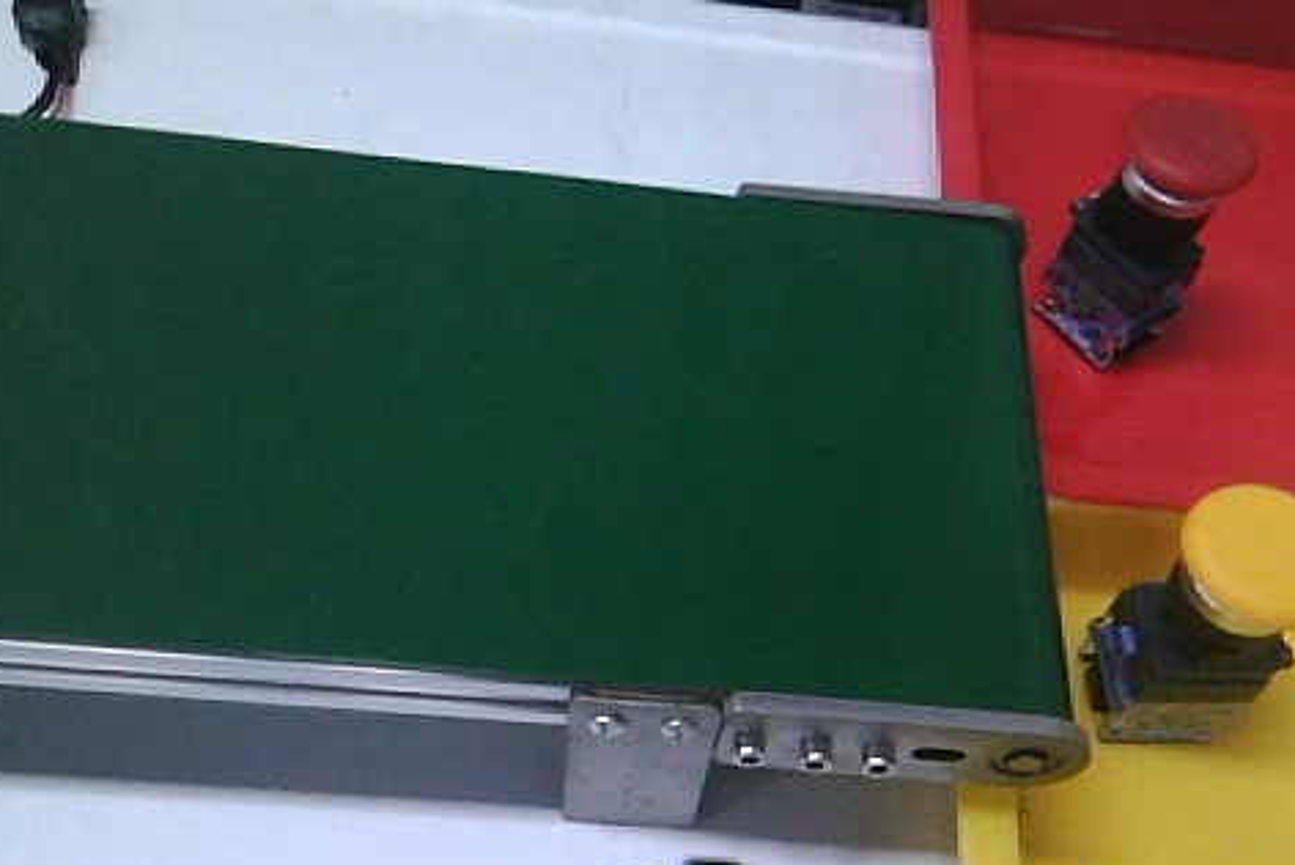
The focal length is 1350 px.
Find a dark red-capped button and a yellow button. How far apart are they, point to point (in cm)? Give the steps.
Dark red-capped button: pixel (1192, 144), depth ≈ 37.5 cm
Yellow button: pixel (1266, 561), depth ≈ 30.7 cm
Difference in the image plane ≈ 11.7 cm
Depth difference = 37.5 - 30.7 = 6.8 cm
Distance = sqrt(difference in the image plane^2 + depth difference^2) = sqrt(11.7^2 + 6.8^2) = 13.5 cm
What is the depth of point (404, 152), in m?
0.456
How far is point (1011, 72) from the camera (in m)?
0.504
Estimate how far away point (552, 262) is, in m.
0.341
